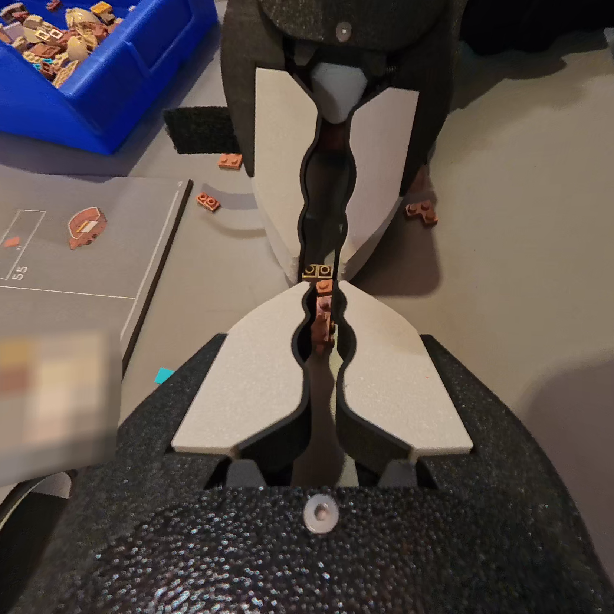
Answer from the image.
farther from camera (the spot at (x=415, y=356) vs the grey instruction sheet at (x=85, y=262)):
grey instruction sheet at (x=85, y=262)
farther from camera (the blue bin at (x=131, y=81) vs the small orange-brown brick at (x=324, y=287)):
blue bin
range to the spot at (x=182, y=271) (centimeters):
19.2
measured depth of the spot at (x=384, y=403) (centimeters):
7.1
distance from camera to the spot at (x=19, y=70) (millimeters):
178
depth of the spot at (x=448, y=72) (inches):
4.6
